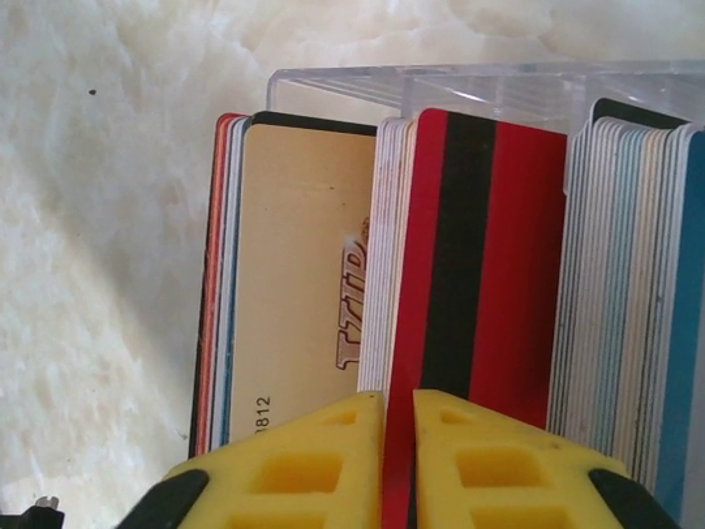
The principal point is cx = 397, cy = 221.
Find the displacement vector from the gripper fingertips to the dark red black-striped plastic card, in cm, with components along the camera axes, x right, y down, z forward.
1.6, -2.7, 0.2
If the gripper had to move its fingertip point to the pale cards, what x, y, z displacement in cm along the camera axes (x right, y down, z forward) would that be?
-0.1, -3.4, -0.2
